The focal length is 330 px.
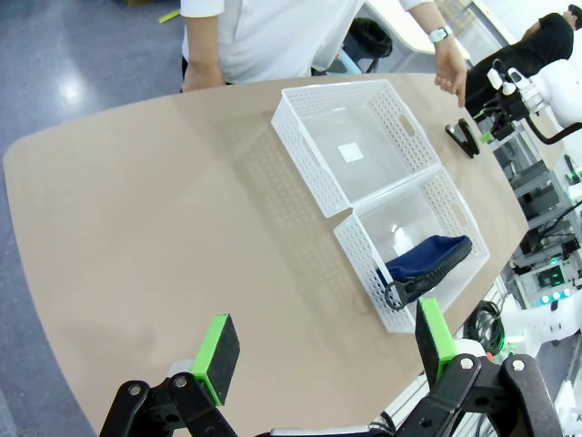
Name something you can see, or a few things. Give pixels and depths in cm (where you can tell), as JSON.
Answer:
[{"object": "pouch", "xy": [427, 259]}, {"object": "stapler", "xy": [463, 137], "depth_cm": 85.4}]

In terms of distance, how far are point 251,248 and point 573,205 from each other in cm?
243.3

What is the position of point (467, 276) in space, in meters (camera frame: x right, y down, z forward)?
(0.323, 0.096, 0.544)

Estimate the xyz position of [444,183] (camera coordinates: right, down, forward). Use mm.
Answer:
(309, -82, 620)

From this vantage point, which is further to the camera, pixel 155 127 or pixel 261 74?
pixel 261 74

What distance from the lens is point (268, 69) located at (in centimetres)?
66.0

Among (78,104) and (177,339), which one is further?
(78,104)

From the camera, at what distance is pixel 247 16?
20.45 inches

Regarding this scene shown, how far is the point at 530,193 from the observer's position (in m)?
2.39

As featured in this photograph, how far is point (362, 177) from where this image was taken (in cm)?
60.1

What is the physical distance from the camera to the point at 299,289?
46.5cm

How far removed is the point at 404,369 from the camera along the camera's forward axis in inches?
19.44

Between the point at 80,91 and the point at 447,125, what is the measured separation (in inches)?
63.50

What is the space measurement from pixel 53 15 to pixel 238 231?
2.14 meters

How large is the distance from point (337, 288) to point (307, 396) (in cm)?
16.9

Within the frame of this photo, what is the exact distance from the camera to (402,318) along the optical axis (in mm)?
459

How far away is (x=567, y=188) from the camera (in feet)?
5.93

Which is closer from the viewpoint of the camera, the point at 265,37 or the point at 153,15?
the point at 265,37
